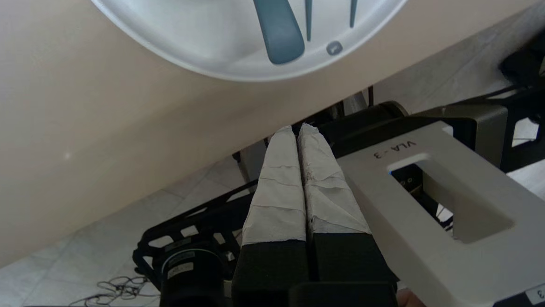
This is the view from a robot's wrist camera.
(1) Is distance camera to the plate at (194, 42) smaller than 400 mm? True or false?
Solution: True
(2) Say the depth of the spot at (227, 223).
Solution: 385 mm
(3) The plate at (194, 42) and the spot at (50, 288): distance?
Solution: 1588 mm
(4) At what distance from the camera does the spot at (313, 21) appear?
Solution: 206 mm
